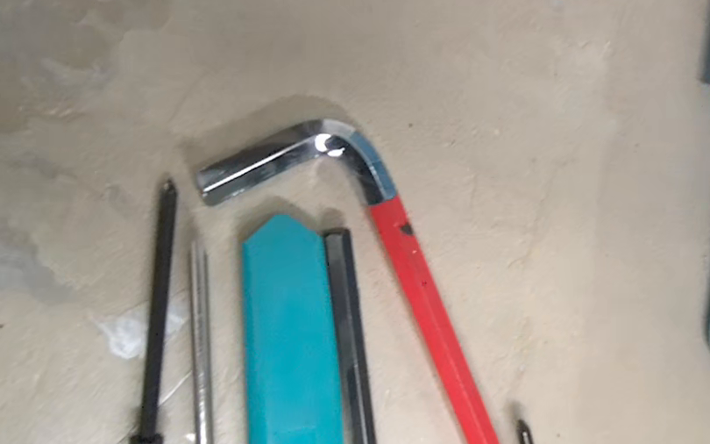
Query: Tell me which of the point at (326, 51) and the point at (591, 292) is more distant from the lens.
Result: point at (591, 292)
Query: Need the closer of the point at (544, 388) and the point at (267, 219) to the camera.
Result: point at (267, 219)
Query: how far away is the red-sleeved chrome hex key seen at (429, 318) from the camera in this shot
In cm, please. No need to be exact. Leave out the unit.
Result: 18
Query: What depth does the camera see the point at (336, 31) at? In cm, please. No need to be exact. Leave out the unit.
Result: 18
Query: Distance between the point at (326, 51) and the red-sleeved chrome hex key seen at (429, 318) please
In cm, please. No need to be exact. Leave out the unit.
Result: 8
